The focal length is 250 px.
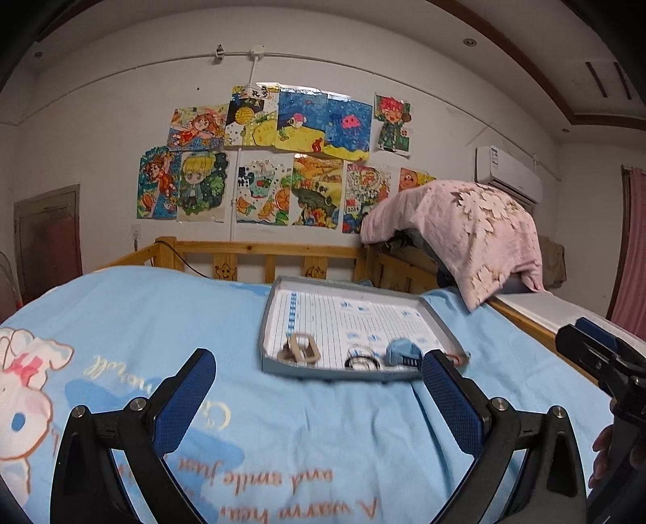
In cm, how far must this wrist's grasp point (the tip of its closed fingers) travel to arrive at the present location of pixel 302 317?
33.0

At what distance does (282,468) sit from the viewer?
19.8 cm

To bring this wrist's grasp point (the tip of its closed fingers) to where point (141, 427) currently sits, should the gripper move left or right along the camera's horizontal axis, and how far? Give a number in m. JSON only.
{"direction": "left", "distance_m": 0.052}

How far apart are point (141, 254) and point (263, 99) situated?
36.72 inches

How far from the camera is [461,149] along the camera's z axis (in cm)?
128.5

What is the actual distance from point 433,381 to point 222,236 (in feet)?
3.991

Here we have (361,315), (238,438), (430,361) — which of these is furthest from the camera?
(361,315)

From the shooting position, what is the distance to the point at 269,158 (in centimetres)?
109.3

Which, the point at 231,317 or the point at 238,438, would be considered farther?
the point at 231,317

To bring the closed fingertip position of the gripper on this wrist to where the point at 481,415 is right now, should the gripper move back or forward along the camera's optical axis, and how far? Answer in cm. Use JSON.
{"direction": "back", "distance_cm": 7.3}

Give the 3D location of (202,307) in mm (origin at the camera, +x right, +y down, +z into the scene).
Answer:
(-192, 44, 376)

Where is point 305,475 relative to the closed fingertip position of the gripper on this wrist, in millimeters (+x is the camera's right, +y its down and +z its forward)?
(-13, 156, 58)

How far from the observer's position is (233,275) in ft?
3.858

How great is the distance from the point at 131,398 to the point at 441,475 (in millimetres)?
352

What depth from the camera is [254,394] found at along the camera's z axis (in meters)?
0.289

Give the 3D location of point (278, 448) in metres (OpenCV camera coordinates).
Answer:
(-0.044, 0.182, 0.224)

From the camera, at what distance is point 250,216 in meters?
1.163

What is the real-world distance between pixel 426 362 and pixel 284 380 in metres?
0.265

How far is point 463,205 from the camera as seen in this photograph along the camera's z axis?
0.630 m

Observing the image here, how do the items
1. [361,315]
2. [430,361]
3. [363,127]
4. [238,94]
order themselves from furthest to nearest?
[363,127] → [238,94] → [361,315] → [430,361]

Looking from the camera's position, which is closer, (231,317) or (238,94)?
(231,317)

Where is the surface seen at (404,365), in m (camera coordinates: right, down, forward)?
(0.129, 0.129, 0.347)

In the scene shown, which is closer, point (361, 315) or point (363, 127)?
point (361, 315)

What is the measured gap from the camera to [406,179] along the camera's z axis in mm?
1276

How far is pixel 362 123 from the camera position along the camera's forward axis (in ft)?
3.701

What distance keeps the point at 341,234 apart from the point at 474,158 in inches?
44.87

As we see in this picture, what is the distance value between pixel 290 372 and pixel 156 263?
3.323ft
